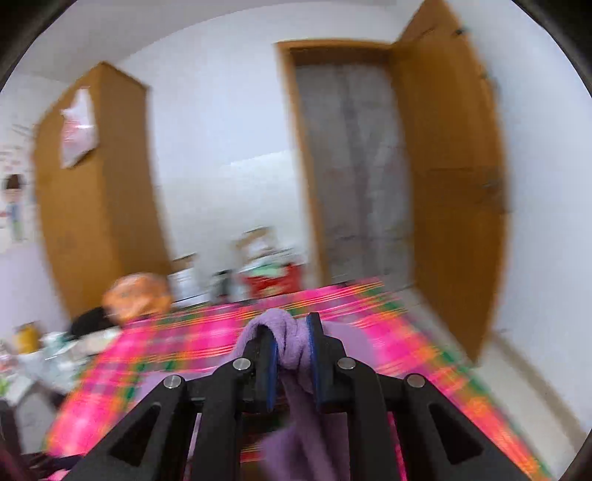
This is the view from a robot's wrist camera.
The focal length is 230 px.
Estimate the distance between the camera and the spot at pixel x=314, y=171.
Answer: about 1.53 m
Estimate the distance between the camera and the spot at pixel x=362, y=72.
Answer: about 1.28 m
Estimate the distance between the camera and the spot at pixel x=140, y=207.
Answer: about 1.09 m
